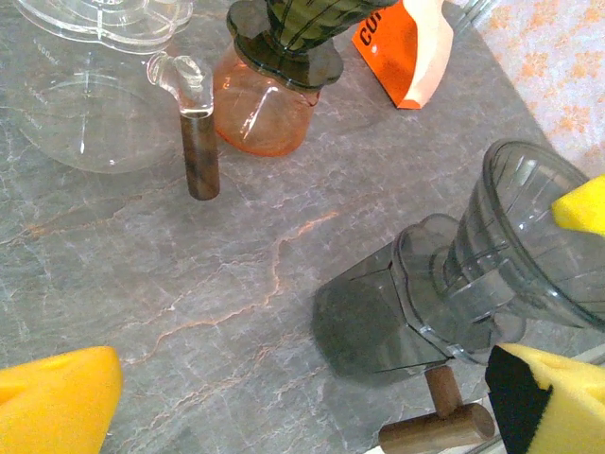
When the wrist drifts left in the image from above the wooden handle at pixel <437, 428>, is it going toward or away from the orange carafe at pixel <257, 106>? Answer in JSON.
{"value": "toward"}
Suppose a detector swapped the horizontal pixel positions of the orange carafe at pixel <257, 106> and the wooden handle at pixel <437, 428>, with x growing rightward. Would the x-value it gives the wooden handle at pixel <437, 428> be too small or too large? Answer in JSON.
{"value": "too small"}
Taking the top-left corner as the origin, which would have the minimum y pixel coordinate, the wooden handle at pixel <437, 428> or the dark grey carafe at pixel <383, 317>? Answer in JSON.
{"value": "the dark grey carafe"}
